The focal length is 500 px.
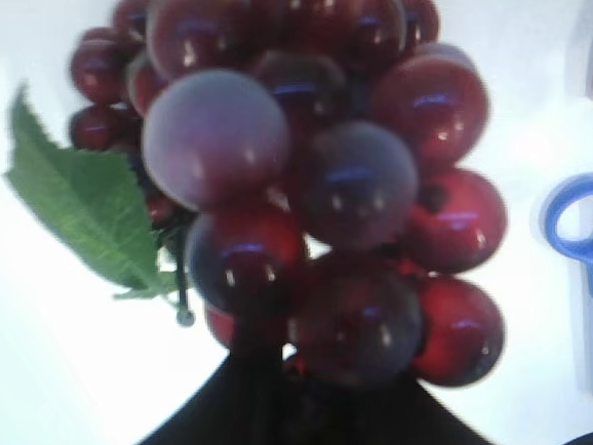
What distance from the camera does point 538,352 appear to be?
242 mm

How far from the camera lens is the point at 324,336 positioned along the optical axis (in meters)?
0.084

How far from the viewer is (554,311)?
0.755 feet

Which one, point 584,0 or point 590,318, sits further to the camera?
point 590,318

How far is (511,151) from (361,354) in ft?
0.466

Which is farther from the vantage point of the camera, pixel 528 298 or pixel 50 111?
pixel 528 298

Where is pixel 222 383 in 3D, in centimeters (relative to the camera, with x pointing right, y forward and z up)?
(-1.2, 8.5, -2.7)

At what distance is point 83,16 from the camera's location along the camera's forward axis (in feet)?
0.577

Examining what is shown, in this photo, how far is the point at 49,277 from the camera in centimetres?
23.1

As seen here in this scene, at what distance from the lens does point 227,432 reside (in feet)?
0.234

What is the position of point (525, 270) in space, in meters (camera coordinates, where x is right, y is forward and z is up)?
(0.099, 0.220, -0.021)

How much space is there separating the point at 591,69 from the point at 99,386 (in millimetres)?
261

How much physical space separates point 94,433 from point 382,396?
0.818ft

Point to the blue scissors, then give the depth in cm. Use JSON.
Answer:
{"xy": [592, 277], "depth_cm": 21.3}

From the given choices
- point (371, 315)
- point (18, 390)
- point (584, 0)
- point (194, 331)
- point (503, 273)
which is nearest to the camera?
point (371, 315)

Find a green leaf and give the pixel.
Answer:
(84,205)

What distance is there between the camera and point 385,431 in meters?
0.071

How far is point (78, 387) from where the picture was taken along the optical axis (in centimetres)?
26.4

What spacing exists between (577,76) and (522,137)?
0.090 feet
